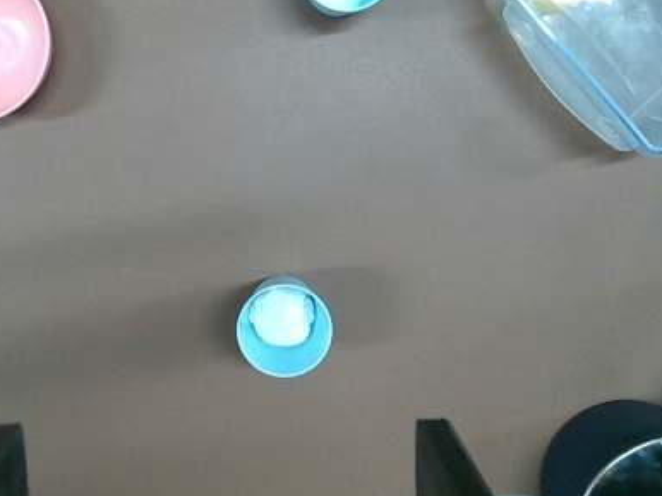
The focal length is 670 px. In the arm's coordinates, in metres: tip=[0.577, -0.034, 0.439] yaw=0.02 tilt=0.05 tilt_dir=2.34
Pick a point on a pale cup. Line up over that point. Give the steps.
Pale cup: at (287, 326)
Where the gripper would land: (268, 216)
Offset right in the picture ≈ 0.016 m
Offset up in the picture ≈ -0.093 m
Picture right, in the arm's axes = (cos(yaw), sin(yaw)) = (cos(0.02), sin(0.02)) = (1.000, 0.020)
Picture up, in the arm's axes = (-sin(yaw), cos(yaw)) = (-0.020, 1.000)
Move = offset right × picture right + offset up × picture up = 0.016 × (1.000, 0.020) + (-0.093) × (-0.020, 1.000) = (0.018, -0.093) m
Target = tip + move = (0.577, -0.034) + (0.018, -0.093) = (0.595, -0.127) m
Distance to move = √(0.018² + (-0.093)²) = 0.095 m
Lined up already (within 0.02 m)? 0.095 ≥ 0.02, so no
